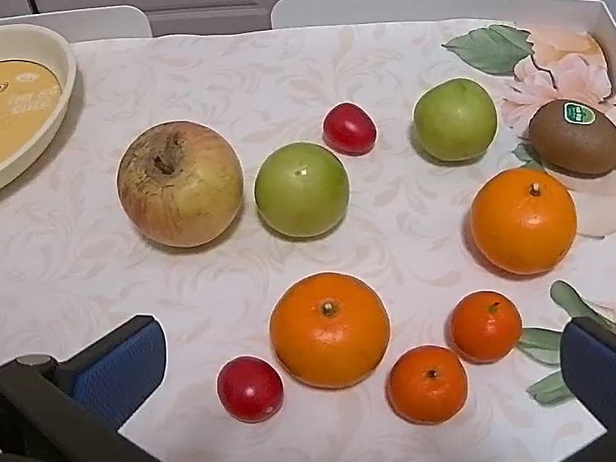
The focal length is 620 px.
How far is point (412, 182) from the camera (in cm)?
39.0
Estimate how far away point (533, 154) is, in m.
0.41
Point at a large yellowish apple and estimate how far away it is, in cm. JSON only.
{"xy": [177, 180], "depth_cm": 32.0}
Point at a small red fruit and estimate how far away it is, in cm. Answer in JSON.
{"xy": [251, 390], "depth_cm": 27.6}
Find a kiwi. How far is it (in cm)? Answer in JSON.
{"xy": [573, 136], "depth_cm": 37.4}
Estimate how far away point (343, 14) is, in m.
0.48
